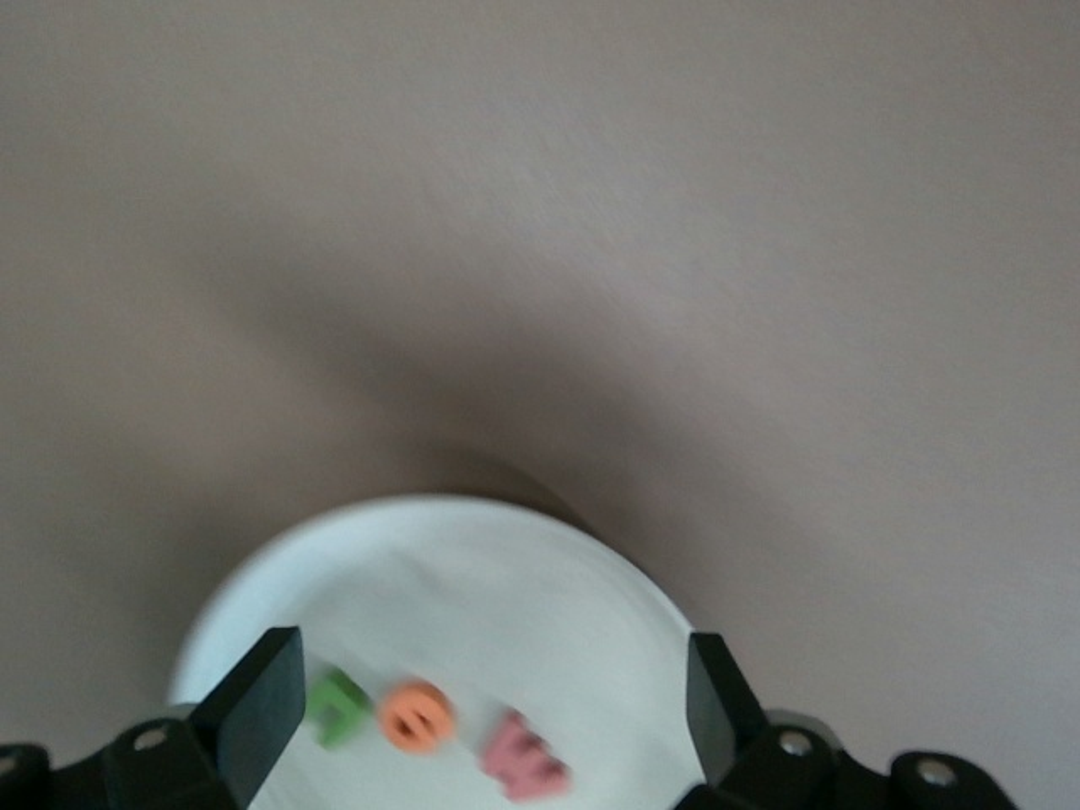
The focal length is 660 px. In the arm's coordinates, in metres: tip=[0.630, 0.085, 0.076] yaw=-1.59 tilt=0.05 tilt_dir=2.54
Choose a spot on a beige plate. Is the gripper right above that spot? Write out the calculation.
Beige plate: pixel (473, 574)
Spot straight below the gripper: (517, 545)
Error right in the picture ≈ -0.017 m
Error up in the picture ≈ -0.012 m
Picture right, in the arm's axes = (cos(yaw), sin(yaw)) = (cos(-1.59), sin(-1.59)) = (-0.019, -1.000)
Picture up, in the arm's axes = (-sin(yaw), cos(yaw)) = (1.000, -0.019)
Move = error right × picture right + error up × picture up = -0.017 × (-0.019, -1.000) + (-0.012) × (1.000, -0.019) = (-0.012, 0.017) m
Goal = tip + move = (0.630, 0.085) + (-0.012, 0.017) = (0.618, 0.102) m
Distance to move = √((-0.012)² + 0.017²) = 0.021 m
Lined up (within 0.02 m)? 0.021 ≥ 0.02, so no
